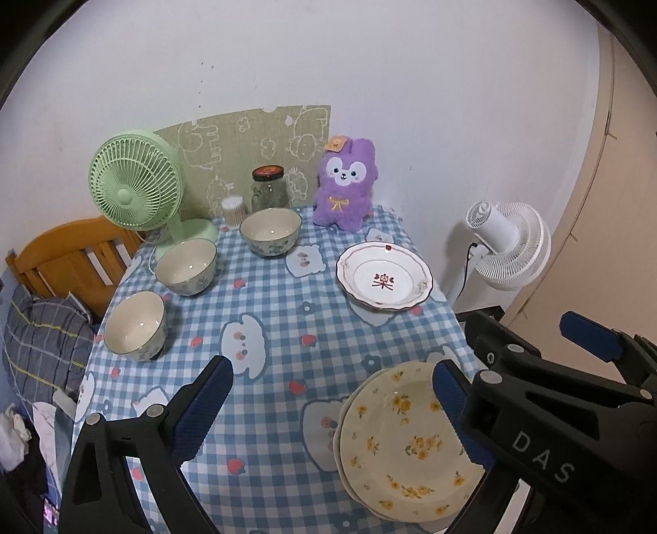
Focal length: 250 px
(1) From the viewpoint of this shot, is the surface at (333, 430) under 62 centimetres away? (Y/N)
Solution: Y
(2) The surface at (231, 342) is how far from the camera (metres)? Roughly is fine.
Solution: Around 0.37 metres.
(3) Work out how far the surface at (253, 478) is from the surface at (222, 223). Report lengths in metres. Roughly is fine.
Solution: The distance is about 0.58 metres.
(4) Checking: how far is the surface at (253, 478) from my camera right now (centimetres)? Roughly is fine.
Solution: Somewhere near 23 centimetres.
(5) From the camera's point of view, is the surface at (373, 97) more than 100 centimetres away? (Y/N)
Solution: N
